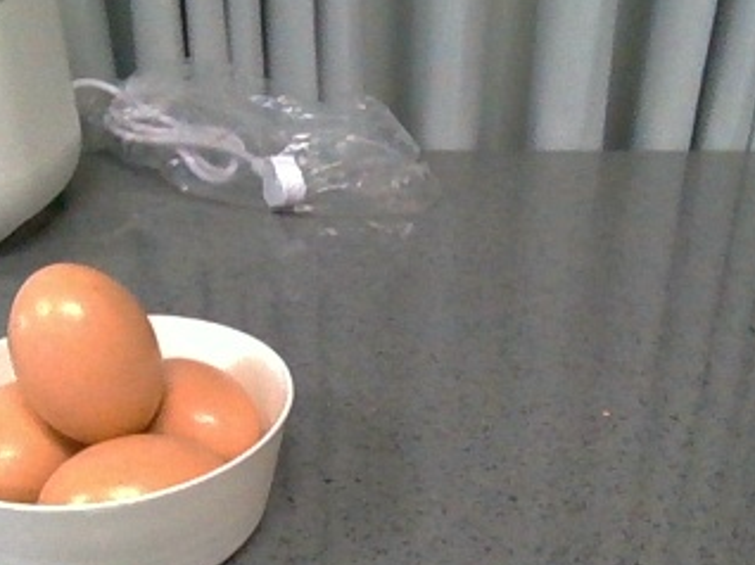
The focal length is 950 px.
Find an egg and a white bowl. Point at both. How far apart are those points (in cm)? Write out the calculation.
Egg: pixel (84, 347), depth ≈ 26.8 cm
White bowl: pixel (136, 549), depth ≈ 25.8 cm
Difference across the image ≈ 5.9 cm
Depth difference = 26.8 − 25.8 = 1.0 cm
Straight-line distance = √(difference across the image² + depth difference²) = √(5.9² + 1.0²) = 6.0 cm
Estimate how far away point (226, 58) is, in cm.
69.6
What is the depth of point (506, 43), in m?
0.72
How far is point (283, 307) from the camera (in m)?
0.47
